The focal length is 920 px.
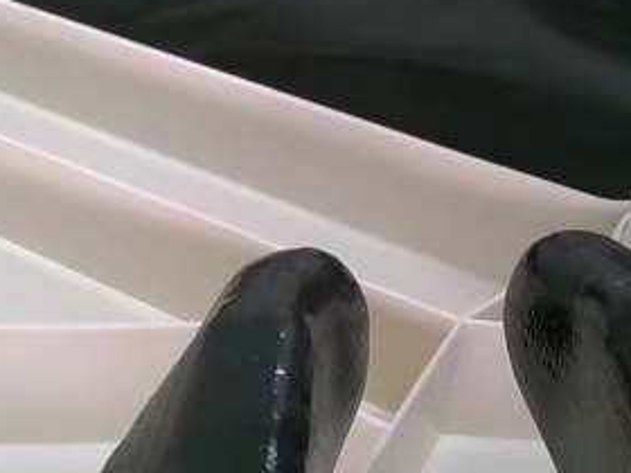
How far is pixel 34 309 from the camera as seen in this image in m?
0.17

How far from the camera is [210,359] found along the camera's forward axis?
2.85 inches

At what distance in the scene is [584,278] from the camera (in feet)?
0.27

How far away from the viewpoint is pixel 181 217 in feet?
0.54

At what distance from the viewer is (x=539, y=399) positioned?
93 mm

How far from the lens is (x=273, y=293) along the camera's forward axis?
3.29 inches

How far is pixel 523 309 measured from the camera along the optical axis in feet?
0.30

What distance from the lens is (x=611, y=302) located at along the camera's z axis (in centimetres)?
7.6
